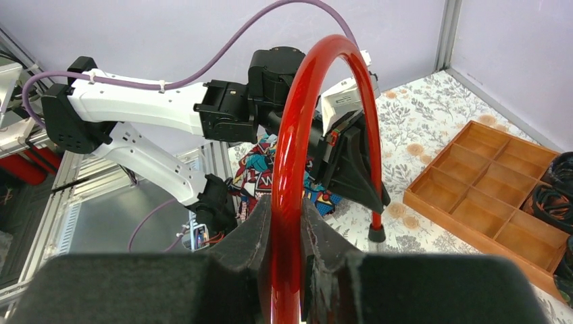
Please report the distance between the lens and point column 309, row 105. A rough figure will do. 5 inches or so.
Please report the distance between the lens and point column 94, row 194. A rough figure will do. 35 inches or so.
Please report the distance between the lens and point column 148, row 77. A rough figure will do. 28 inches or so.
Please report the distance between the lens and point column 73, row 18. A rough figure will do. 23 inches or so.
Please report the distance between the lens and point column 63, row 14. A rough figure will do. 23 inches or so.
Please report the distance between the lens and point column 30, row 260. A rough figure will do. 30 inches or so.
